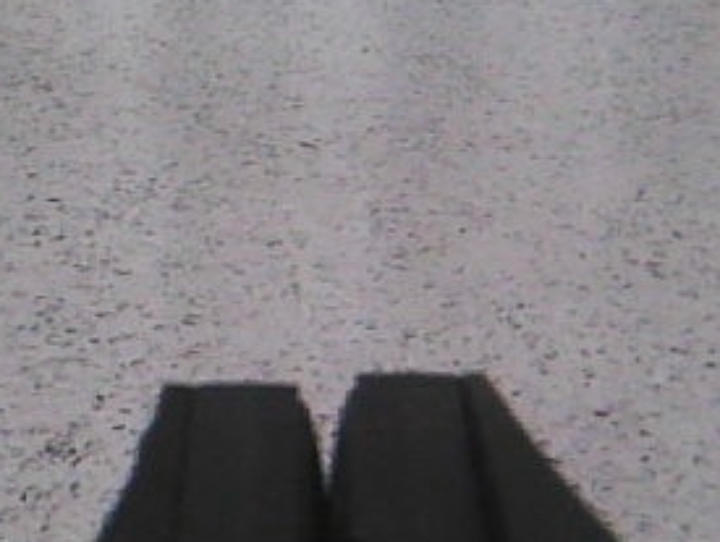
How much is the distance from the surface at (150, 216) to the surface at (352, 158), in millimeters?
Roughly 60 millimeters in a straight line.
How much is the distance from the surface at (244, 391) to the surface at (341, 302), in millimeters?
Roughly 183 millimeters in a straight line.
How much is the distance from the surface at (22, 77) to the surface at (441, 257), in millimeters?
Roughly 153 millimeters in a straight line.
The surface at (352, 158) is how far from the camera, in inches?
Around 13.6 inches.
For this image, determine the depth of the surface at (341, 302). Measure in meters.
Roughly 0.288 meters from the viewpoint.
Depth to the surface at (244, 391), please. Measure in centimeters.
It's about 10.6 centimeters away.
